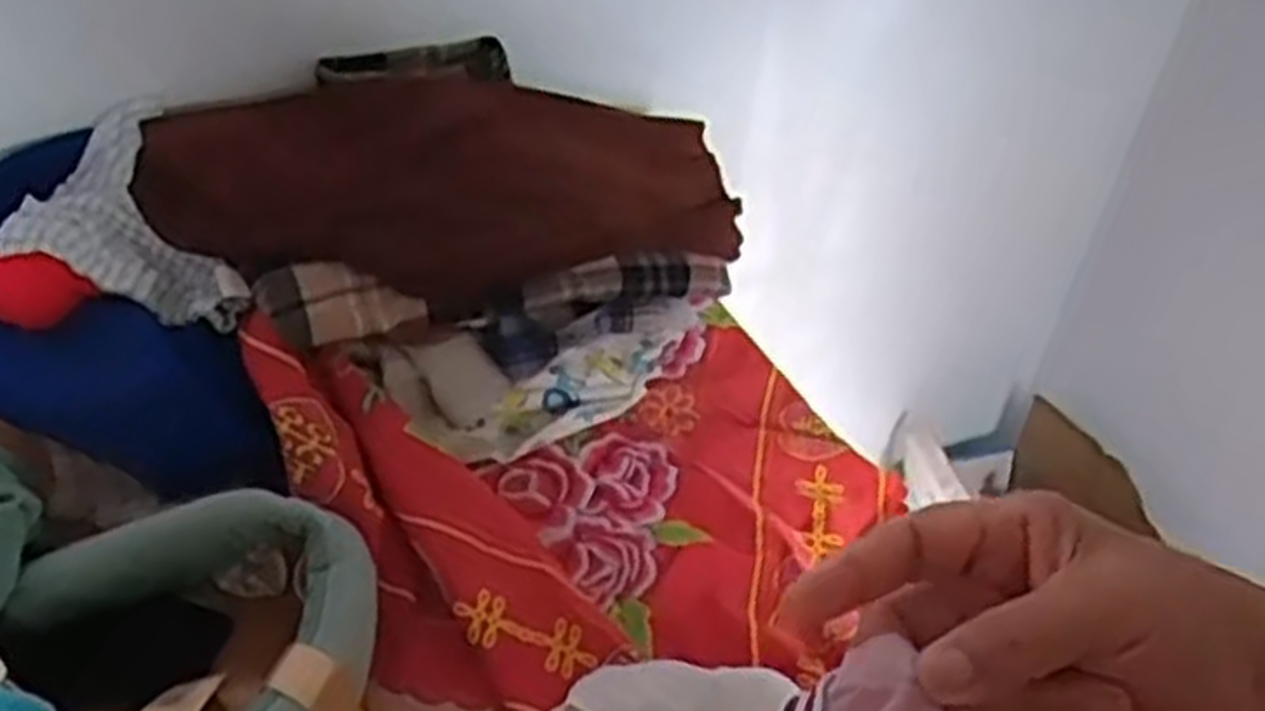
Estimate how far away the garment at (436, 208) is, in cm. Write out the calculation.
Opposite edges: (137, 204), (738, 204)
Actual size ≈ 39.6 cm
Apparent size = 738 - 137 = 601 px
Focal length ≈ 1240 px
Depth = focal length × actual size / apparent size = 1240 × 39.6 / 601 = 81.7 cm
